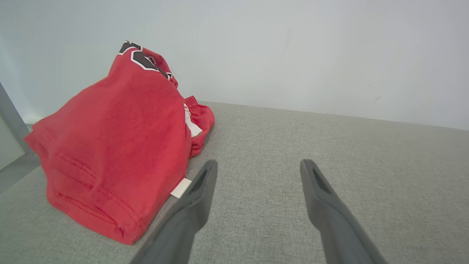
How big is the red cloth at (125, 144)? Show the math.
Physical span ≈ 18.6 cm
Endpoints: (57, 208), (180, 95)
Span in pixels = √((180 - 57)² + (208 - 95)²) = 167 px
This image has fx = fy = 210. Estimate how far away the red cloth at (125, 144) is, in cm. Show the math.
Depth = focal length · physical span / span in pixels = 210 · 18.6 / 167 = 23.4 cm
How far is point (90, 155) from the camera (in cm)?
20.7
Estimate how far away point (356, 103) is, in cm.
59.0
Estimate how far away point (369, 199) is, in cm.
23.3
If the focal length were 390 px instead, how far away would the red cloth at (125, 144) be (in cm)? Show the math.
Depth = focal length · physical span / span in pixels = 390 · 18.6 / 167 = 43.4 cm
